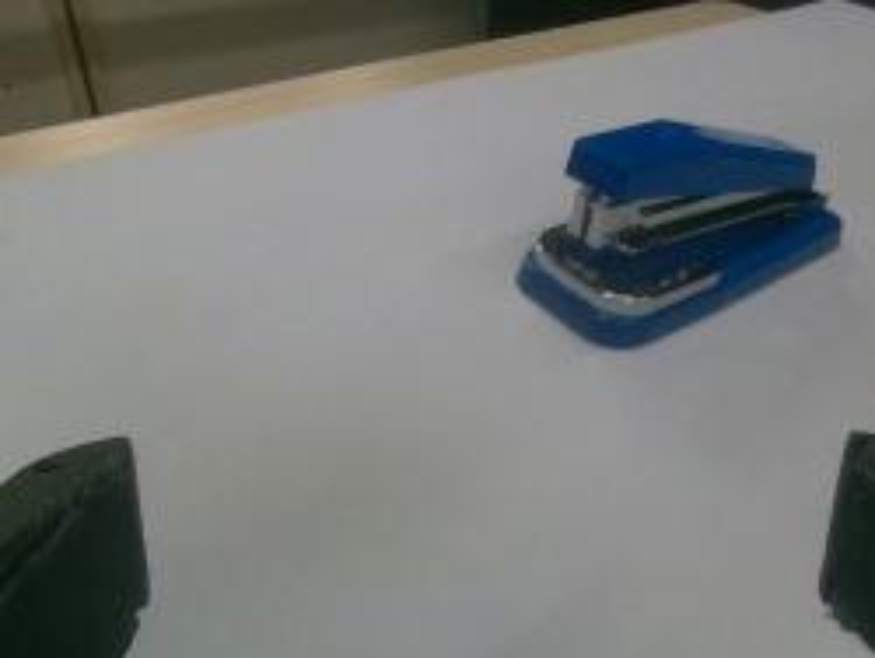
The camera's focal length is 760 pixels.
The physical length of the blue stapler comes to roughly 0.12 meters.
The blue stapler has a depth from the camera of 0.26 meters.
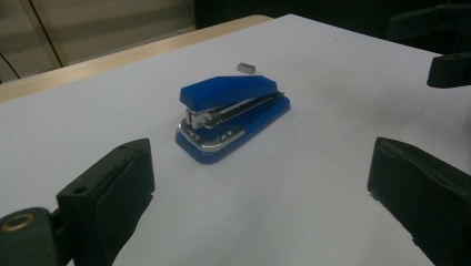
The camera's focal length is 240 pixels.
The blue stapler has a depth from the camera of 0.23 meters.
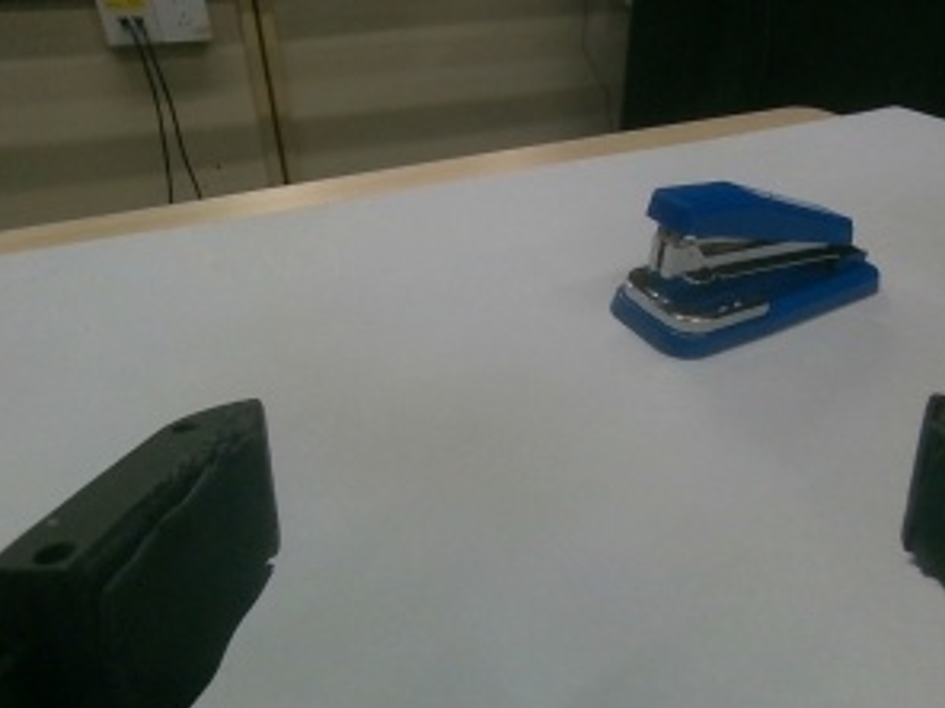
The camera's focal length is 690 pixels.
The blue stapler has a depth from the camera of 0.31 meters.
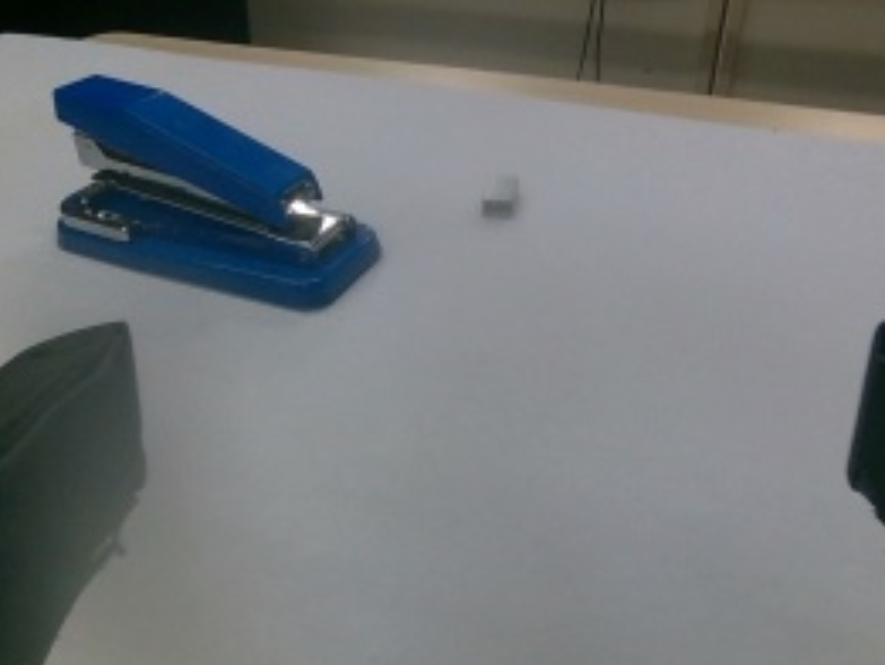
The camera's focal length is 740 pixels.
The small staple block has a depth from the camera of 0.31 meters.
